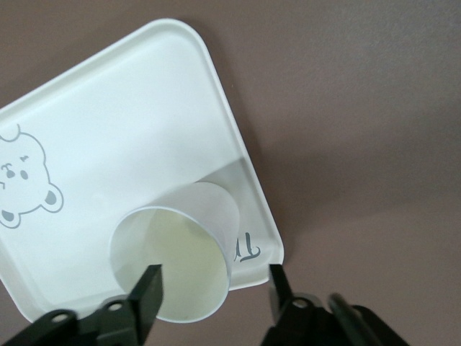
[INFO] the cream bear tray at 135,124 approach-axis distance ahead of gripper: 0.075 m
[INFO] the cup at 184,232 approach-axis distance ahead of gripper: 0.064 m
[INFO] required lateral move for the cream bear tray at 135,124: Left
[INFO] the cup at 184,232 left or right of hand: Left
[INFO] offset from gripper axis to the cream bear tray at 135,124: 0.068 m left, 0.092 m up
